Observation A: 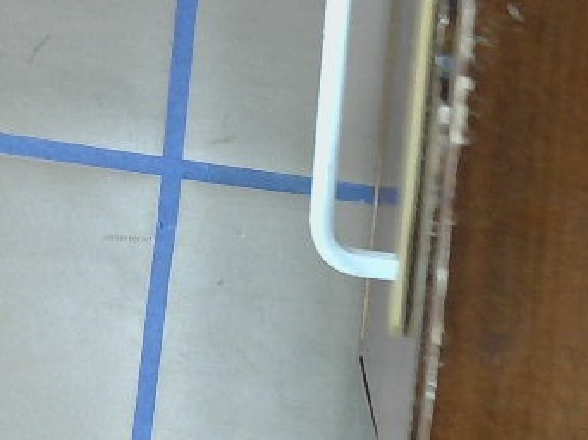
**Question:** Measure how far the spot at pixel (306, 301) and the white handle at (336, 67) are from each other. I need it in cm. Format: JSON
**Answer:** {"result_cm": 17.3}

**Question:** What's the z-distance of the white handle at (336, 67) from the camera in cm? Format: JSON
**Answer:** {"result_cm": 29.4}

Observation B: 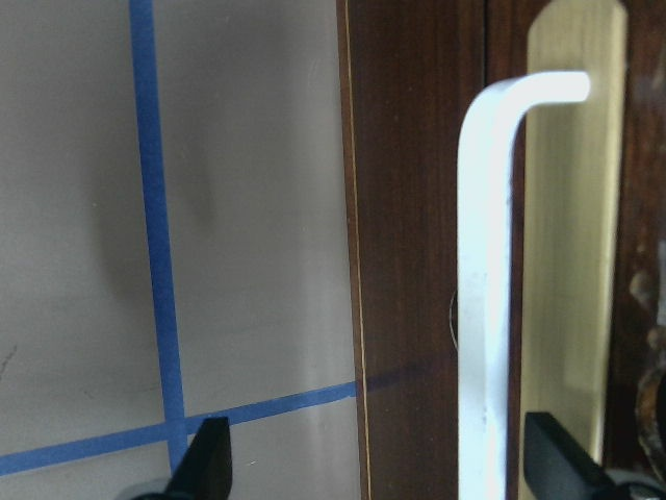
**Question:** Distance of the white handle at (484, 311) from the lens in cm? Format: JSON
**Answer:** {"result_cm": 12.6}

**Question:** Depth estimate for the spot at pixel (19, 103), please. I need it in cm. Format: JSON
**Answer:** {"result_cm": 20.5}

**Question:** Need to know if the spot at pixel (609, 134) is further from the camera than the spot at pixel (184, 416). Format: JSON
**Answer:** {"result": false}

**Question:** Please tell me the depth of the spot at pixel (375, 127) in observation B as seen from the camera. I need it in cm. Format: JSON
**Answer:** {"result_cm": 23.2}

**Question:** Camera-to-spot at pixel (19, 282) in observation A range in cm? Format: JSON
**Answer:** {"result_cm": 43.7}

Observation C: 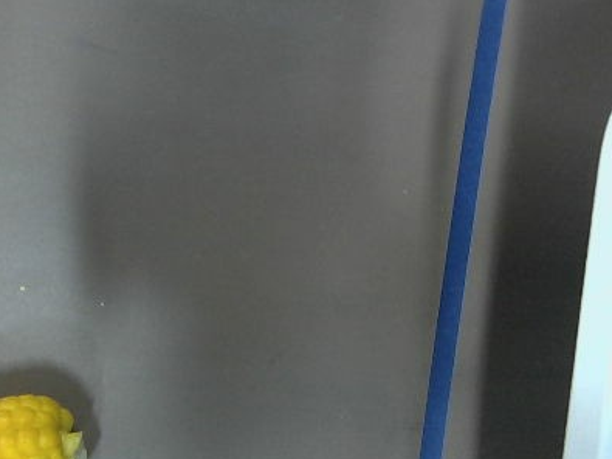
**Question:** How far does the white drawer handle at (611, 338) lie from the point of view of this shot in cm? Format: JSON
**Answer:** {"result_cm": 13.2}

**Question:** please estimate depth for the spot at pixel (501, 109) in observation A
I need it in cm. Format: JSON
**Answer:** {"result_cm": 20.8}

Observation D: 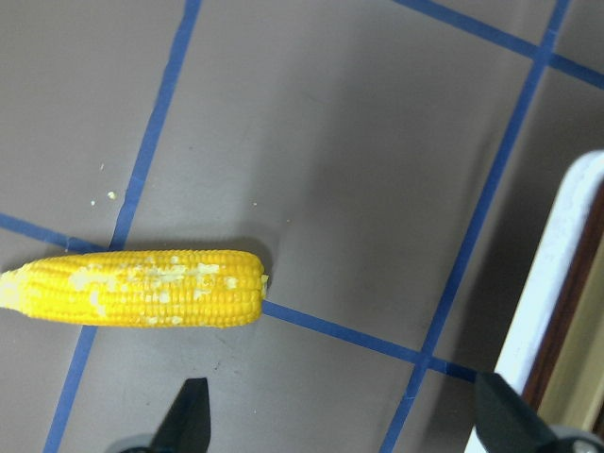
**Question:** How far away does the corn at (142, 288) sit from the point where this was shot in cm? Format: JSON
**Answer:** {"result_cm": 26.8}

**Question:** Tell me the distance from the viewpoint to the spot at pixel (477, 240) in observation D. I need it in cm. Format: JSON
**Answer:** {"result_cm": 32.8}

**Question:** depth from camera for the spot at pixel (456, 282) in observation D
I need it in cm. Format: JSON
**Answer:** {"result_cm": 33.0}

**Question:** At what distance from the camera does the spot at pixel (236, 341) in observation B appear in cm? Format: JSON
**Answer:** {"result_cm": 26.0}

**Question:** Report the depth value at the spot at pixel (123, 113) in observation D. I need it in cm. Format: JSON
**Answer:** {"result_cm": 29.8}

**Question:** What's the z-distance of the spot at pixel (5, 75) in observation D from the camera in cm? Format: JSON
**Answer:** {"result_cm": 28.9}

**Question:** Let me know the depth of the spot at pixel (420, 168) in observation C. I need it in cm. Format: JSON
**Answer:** {"result_cm": 27.8}

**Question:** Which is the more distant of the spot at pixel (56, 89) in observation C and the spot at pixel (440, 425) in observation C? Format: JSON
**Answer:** {"result": "spot at pixel (440, 425) in observation C"}

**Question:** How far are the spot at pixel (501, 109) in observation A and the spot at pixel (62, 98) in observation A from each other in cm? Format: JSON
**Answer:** {"result_cm": 27.3}

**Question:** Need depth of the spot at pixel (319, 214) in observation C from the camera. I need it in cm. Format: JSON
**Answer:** {"result_cm": 27.1}

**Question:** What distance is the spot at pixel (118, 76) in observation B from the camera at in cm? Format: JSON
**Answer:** {"result_cm": 21.8}

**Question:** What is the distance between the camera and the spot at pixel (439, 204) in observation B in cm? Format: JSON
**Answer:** {"result_cm": 19.5}

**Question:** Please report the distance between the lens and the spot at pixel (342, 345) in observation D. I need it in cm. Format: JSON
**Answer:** {"result_cm": 33.1}

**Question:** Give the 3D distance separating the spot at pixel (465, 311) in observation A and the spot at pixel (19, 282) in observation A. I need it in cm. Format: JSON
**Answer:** {"result_cm": 29.0}

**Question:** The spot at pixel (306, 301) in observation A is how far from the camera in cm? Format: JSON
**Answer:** {"result_cm": 43.5}

